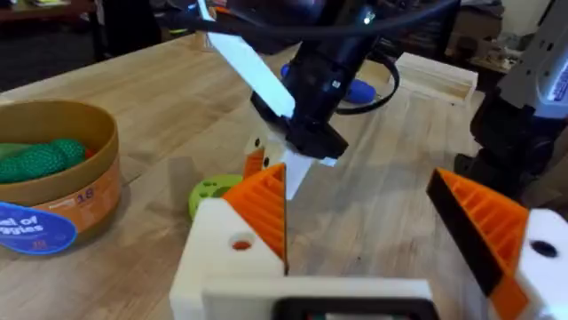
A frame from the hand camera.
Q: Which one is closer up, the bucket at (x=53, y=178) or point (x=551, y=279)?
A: point (x=551, y=279)
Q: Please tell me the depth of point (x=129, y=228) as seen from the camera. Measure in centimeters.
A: 34.1 cm
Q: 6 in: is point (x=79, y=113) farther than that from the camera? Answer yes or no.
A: yes
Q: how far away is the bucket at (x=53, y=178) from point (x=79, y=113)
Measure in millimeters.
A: 122 mm
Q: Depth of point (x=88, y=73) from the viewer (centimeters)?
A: 61.9 cm
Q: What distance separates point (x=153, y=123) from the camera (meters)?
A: 0.512 m
